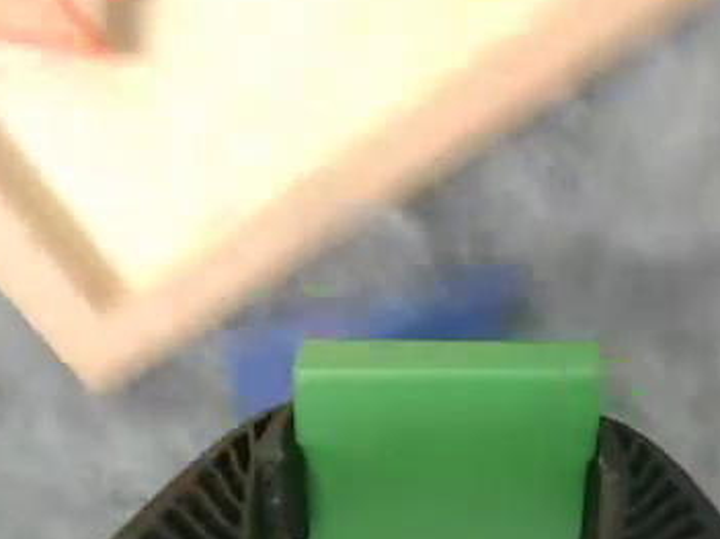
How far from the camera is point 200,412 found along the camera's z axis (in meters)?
0.163

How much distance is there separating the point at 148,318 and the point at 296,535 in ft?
0.159

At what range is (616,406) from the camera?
16.5 centimetres

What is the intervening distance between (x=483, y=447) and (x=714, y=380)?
6.6 cm

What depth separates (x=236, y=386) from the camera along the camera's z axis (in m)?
0.151

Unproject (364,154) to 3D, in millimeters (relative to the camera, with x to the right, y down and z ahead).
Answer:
(1, -18, 143)

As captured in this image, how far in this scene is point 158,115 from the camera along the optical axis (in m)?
0.148

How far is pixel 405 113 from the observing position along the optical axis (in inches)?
5.61

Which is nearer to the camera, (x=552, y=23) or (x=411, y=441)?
(x=411, y=441)

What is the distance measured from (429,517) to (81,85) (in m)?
0.084

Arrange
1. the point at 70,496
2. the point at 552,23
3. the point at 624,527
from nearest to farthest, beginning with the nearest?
the point at 624,527
the point at 552,23
the point at 70,496

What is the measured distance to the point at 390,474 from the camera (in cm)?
12.1

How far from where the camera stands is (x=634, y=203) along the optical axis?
15.5cm

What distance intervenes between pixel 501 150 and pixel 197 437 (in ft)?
0.235

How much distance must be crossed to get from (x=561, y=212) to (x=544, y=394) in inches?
1.89

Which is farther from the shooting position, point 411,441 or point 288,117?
point 288,117

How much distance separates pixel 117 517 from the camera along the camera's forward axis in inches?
6.59

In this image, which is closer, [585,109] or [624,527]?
[624,527]

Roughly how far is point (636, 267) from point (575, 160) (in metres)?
0.022

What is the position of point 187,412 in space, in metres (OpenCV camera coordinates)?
(-0.030, 0.025, 0.163)

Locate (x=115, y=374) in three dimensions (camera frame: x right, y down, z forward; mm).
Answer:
(-39, 17, 151)

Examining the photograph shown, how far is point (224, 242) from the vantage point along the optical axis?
0.146 meters

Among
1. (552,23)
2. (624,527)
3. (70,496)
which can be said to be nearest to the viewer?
(624,527)
